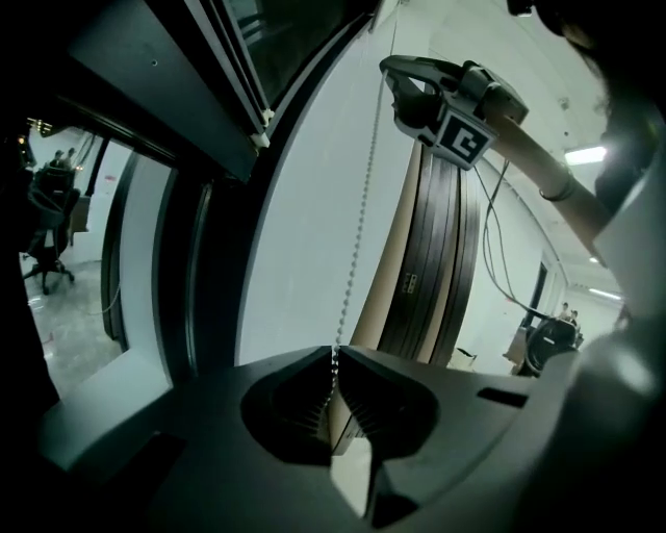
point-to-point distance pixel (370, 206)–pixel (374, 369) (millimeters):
289
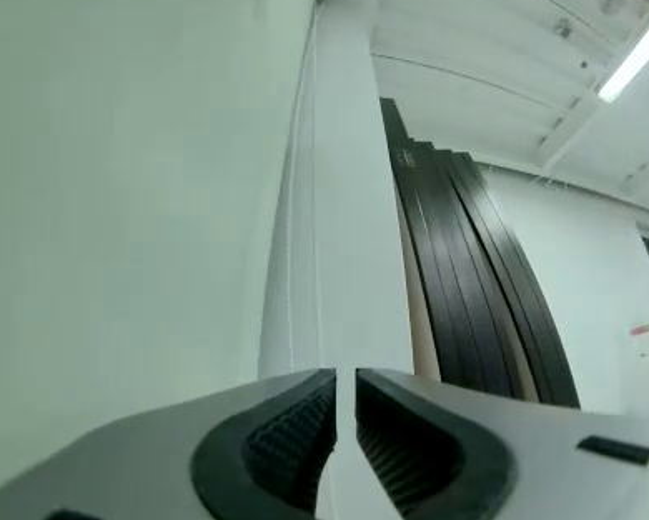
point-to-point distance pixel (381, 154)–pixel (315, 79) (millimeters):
269
